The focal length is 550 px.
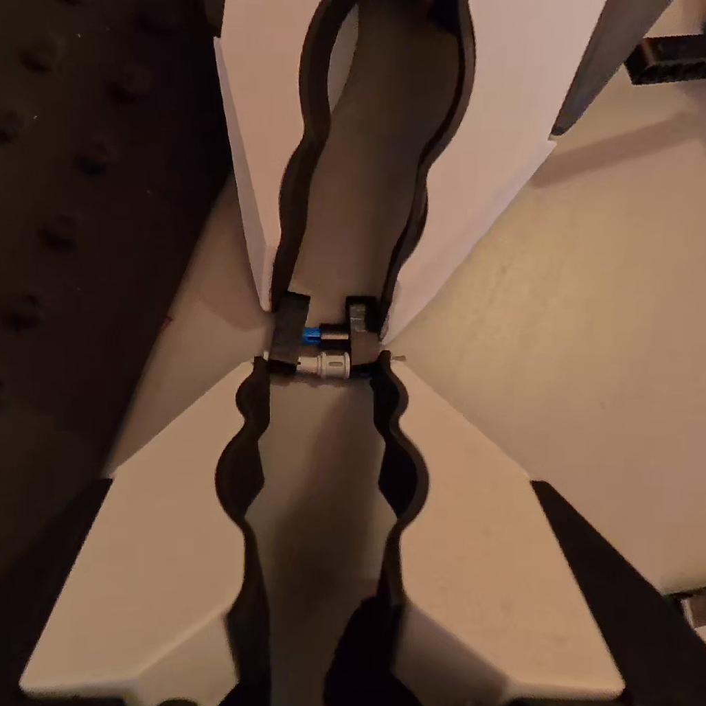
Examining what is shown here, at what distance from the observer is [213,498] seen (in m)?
0.085

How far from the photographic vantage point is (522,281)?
0.174 meters

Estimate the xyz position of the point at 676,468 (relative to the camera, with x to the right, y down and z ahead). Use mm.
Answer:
(94, 36, 165)

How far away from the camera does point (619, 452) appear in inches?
6.45

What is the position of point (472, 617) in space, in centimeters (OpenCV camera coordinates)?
(1.5, 3.4, 6.7)

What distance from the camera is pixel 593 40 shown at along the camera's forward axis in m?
0.112

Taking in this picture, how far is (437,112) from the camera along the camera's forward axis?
0.611 feet

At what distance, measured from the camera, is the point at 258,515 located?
145 millimetres

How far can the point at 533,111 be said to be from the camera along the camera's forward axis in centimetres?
11.8

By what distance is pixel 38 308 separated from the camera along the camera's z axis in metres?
0.133

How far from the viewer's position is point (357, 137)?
180 mm
